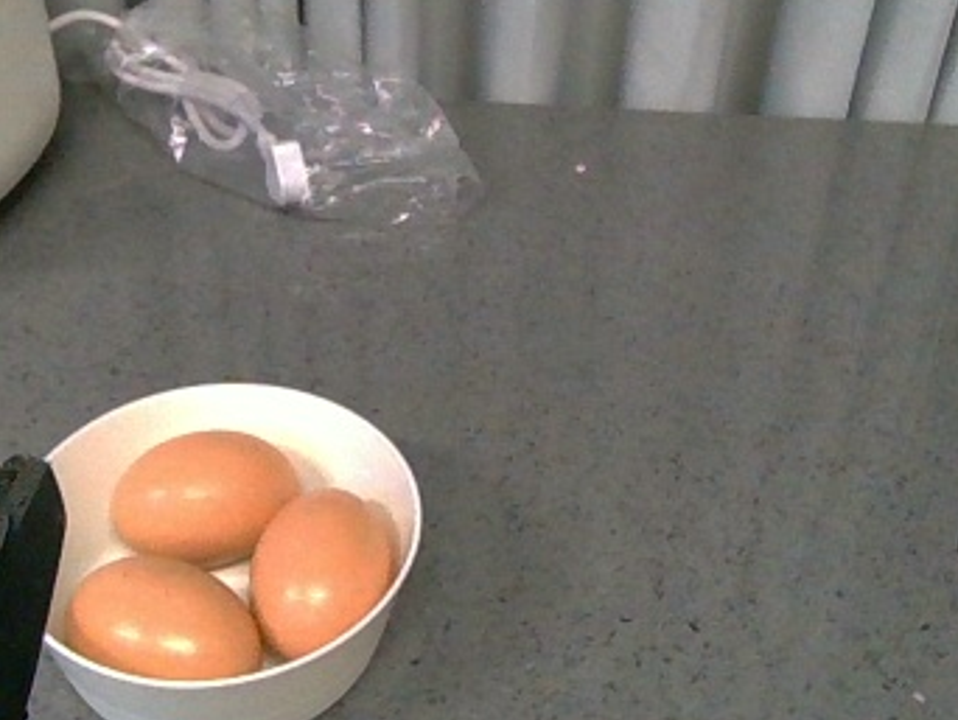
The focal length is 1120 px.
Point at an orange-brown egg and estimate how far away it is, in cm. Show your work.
Location: (323, 564)
Edge pixels: (261, 625), (378, 508)
Size in the image = √((378 - 261)² + (625 - 508)²) = 165 px
Physical size ≈ 4.8 cm
Depth = focal length · physical size / size in the image = 1120 · 4.8 / 165 = 32.6 cm
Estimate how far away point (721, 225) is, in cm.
57.9
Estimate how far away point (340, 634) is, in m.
0.304
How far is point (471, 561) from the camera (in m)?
0.371
